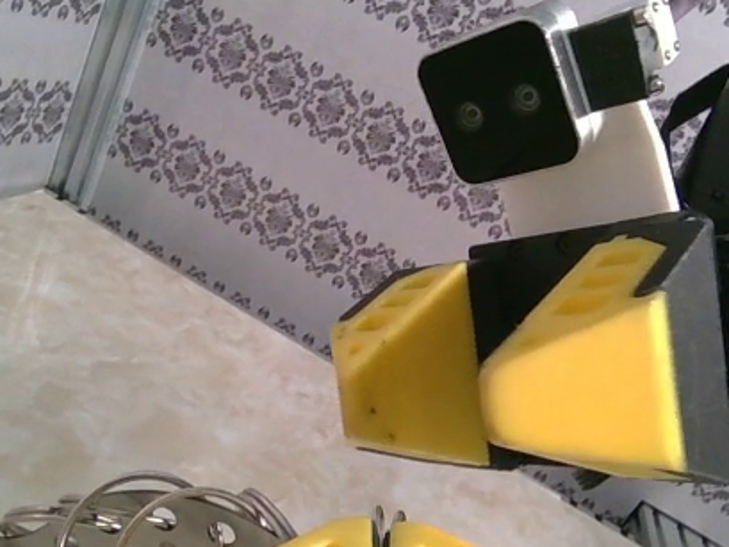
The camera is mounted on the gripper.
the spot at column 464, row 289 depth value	0.192 m
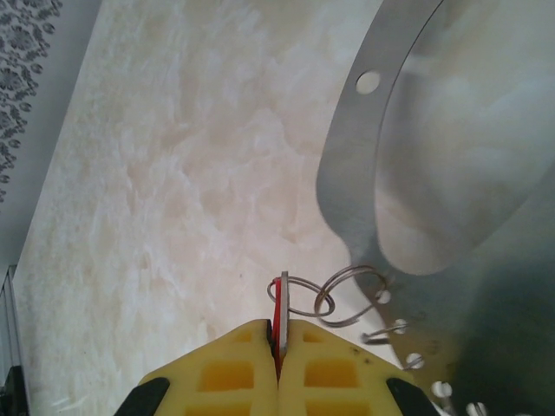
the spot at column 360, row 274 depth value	0.136 m
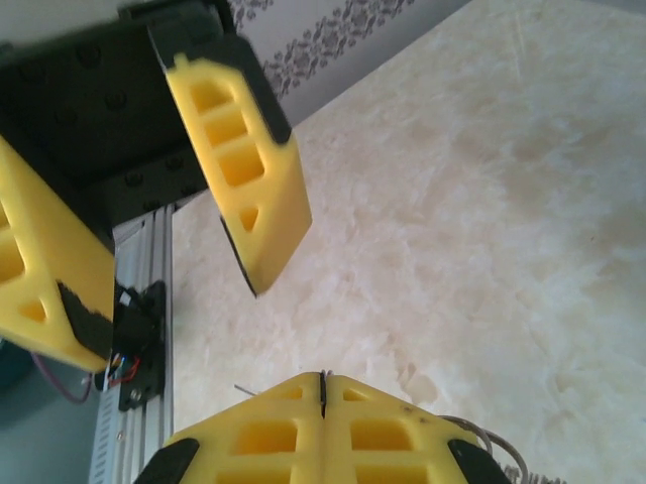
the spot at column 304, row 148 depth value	0.653 m
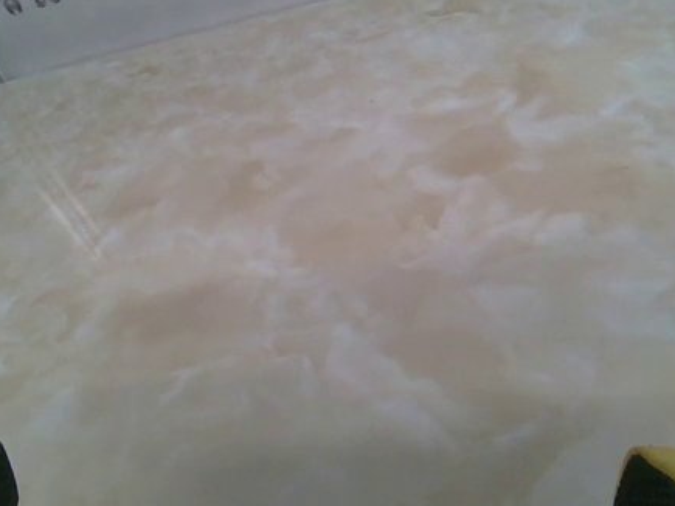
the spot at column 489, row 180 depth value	0.258 m
